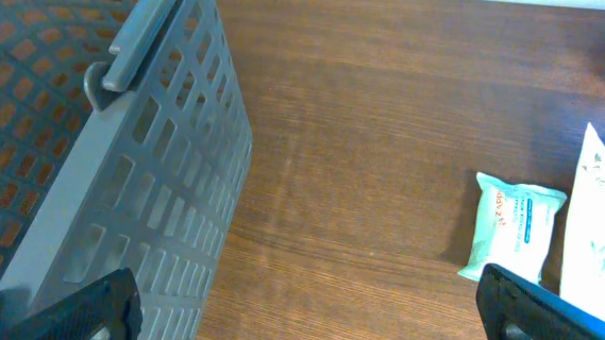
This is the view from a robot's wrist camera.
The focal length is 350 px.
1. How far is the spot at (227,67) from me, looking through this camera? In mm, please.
283mm
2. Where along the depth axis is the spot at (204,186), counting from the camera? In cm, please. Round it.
29cm
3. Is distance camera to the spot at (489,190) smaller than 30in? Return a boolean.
true
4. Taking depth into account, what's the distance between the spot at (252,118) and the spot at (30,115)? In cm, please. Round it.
25cm
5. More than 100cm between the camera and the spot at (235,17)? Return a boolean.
false
